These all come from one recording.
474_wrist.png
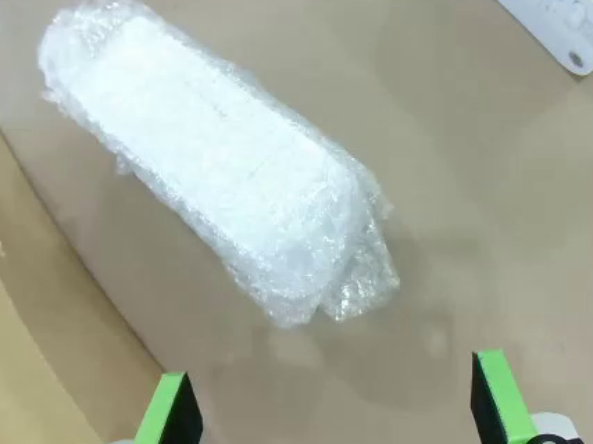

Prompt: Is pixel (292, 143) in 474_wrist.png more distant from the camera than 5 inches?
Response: yes

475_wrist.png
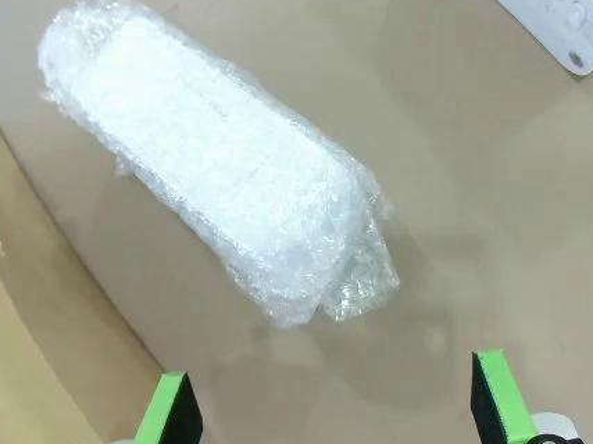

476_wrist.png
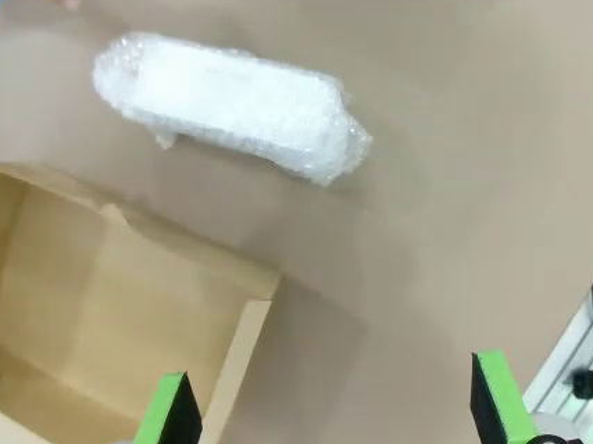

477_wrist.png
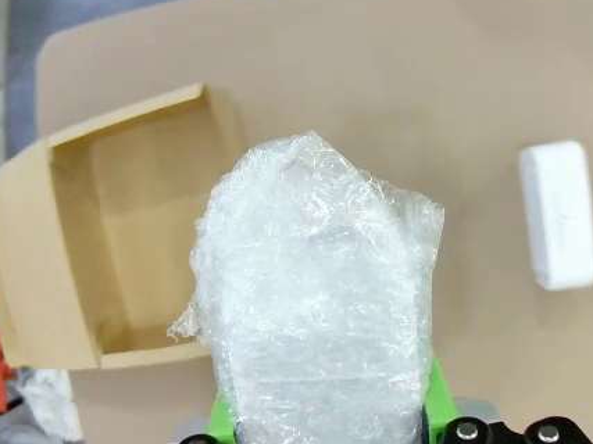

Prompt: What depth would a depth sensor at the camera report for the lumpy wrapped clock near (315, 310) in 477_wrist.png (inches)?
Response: about 4.2 inches

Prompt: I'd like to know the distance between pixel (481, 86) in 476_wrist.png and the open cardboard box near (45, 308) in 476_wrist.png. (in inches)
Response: about 16.5 inches

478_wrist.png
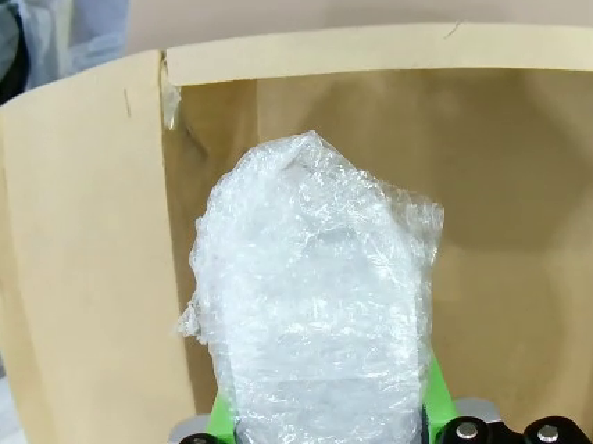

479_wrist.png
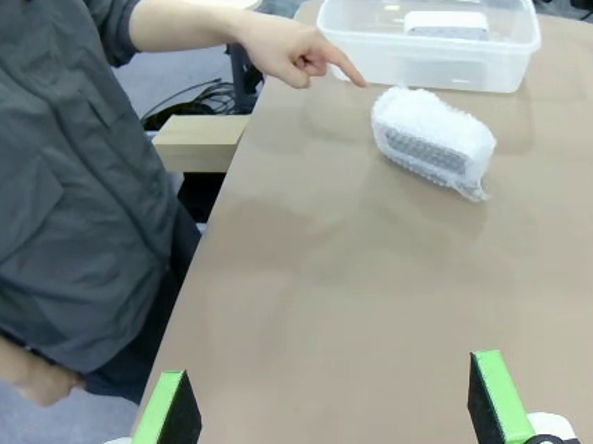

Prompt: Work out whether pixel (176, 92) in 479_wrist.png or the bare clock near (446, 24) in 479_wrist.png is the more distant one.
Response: pixel (176, 92) in 479_wrist.png

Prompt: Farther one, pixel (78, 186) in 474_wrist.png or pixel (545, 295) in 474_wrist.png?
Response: pixel (78, 186) in 474_wrist.png

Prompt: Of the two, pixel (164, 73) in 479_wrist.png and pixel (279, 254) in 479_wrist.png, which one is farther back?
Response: pixel (164, 73) in 479_wrist.png

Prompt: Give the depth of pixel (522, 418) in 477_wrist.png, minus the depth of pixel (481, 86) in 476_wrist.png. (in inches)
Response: 4.7 inches

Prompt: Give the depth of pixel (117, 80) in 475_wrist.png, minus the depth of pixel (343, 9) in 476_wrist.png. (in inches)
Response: -6.9 inches

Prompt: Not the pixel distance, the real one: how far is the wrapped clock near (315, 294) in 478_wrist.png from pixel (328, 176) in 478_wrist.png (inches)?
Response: about 1.0 inches

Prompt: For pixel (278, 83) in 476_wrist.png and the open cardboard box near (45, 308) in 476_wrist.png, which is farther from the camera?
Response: the open cardboard box near (45, 308) in 476_wrist.png

